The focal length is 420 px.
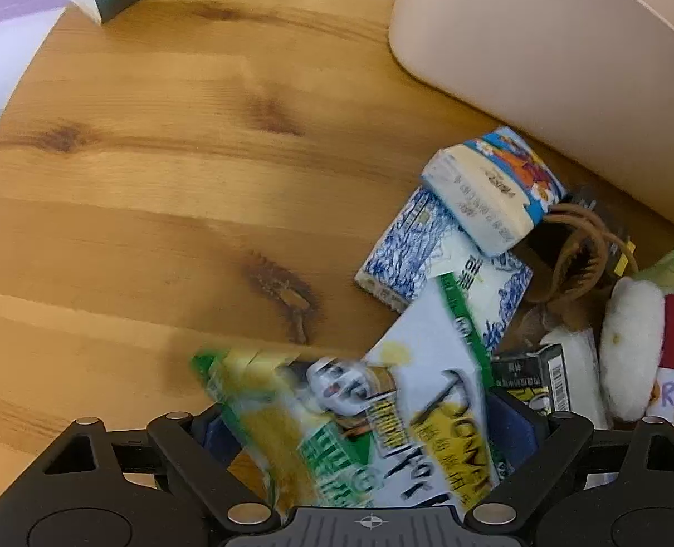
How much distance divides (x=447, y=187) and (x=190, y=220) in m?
0.11

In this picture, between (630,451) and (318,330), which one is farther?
(318,330)

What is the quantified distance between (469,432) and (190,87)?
0.20 meters

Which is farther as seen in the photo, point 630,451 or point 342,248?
point 342,248

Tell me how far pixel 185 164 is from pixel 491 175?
0.438 ft

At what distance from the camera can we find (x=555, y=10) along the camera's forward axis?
0.12m

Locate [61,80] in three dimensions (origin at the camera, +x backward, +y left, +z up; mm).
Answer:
(-178, 157, 109)

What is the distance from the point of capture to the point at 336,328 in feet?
0.56

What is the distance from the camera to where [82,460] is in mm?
78

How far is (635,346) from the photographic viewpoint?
0.15 metres

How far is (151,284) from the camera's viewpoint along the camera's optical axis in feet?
0.53

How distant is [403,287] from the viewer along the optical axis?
158mm

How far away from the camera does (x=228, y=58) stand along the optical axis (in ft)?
0.64

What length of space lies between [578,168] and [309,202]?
0.525 ft

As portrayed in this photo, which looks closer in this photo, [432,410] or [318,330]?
[432,410]

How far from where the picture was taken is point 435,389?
0.12 m

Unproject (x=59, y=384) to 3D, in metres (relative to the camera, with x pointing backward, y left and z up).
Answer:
(-0.144, 0.120, -0.045)
